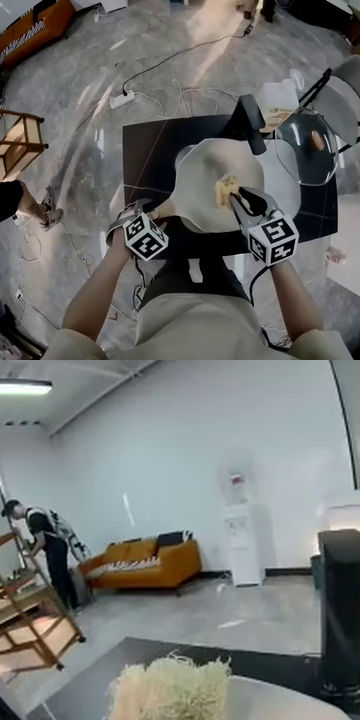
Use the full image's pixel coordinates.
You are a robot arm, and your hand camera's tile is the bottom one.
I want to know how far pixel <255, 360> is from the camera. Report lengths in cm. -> ~233.9 cm
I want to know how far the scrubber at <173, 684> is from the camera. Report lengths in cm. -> ~9.9 cm
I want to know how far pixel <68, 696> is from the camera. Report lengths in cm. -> ~33.9 cm
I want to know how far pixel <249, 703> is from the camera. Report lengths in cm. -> ~25.1 cm
